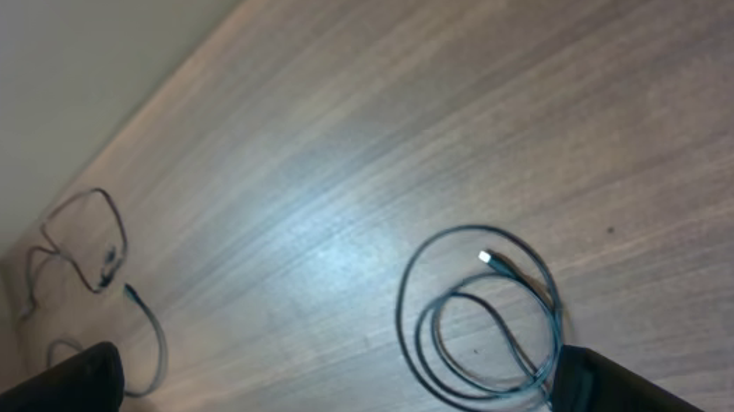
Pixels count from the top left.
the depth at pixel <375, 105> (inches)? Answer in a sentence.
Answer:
The depth of pixel <375, 105> is 16.0 inches.
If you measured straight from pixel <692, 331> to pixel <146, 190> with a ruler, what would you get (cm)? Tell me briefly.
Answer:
Straight-line distance, pixel <692, 331> to pixel <146, 190>: 58.3 centimetres.
